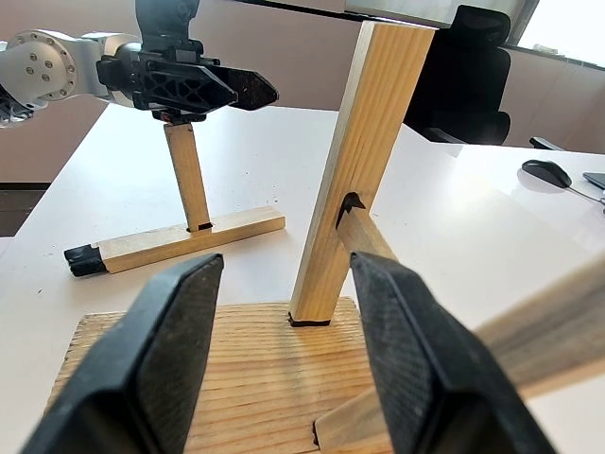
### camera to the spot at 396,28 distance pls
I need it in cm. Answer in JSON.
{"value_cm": 14.4}

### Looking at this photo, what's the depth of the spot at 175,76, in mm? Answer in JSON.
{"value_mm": 192}

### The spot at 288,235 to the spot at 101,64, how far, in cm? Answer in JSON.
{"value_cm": 24.4}

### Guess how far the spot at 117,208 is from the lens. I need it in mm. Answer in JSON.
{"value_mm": 368}

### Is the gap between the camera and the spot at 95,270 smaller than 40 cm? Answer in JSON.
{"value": true}

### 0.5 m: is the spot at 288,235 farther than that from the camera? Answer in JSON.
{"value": false}

